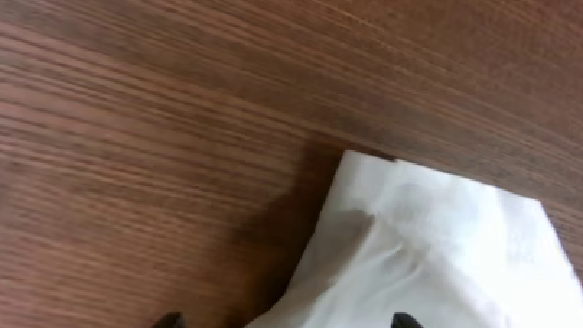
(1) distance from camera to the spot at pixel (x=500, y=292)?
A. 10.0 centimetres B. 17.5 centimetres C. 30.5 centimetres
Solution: B
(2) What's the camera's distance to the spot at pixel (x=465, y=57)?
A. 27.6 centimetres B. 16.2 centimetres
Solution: B
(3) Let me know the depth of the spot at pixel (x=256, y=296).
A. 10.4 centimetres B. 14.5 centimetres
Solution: B
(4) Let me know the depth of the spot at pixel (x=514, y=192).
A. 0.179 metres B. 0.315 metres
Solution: A
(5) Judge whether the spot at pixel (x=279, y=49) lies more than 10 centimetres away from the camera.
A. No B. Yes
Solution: B
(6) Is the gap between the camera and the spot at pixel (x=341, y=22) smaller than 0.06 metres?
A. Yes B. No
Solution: B
